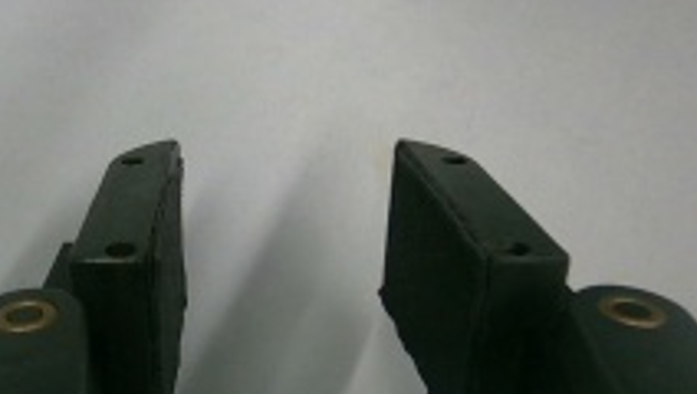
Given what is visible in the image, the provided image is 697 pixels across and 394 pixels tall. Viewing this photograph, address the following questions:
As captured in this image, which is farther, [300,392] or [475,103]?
[475,103]

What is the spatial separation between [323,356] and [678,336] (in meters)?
0.055

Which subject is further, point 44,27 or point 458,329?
point 44,27

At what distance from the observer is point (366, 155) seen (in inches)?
5.17

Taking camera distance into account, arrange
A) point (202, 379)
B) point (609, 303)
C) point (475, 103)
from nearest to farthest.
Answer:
1. point (609, 303)
2. point (202, 379)
3. point (475, 103)

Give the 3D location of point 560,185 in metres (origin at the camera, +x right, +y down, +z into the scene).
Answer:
(0.039, -0.002, 0.142)

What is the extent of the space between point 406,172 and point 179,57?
52mm

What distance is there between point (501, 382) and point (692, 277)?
0.077 metres

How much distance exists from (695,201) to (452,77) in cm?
5.4

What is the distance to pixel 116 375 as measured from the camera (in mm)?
73

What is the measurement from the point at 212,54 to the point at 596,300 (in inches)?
3.16

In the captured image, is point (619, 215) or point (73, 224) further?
point (619, 215)

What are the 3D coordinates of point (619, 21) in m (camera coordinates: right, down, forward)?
(0.057, -0.037, 0.165)

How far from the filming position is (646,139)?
0.154 meters

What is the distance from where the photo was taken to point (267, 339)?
0.112 meters

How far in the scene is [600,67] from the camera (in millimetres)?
158

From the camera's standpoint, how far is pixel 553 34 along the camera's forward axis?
0.516ft

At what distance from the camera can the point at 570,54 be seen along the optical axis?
15.7cm

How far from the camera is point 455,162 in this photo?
0.331 feet

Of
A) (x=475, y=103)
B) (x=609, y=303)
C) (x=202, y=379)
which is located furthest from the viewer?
(x=475, y=103)

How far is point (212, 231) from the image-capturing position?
116mm

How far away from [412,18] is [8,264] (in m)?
0.090

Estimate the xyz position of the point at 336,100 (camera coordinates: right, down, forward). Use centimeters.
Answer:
(-0.3, -1.8, 13.4)
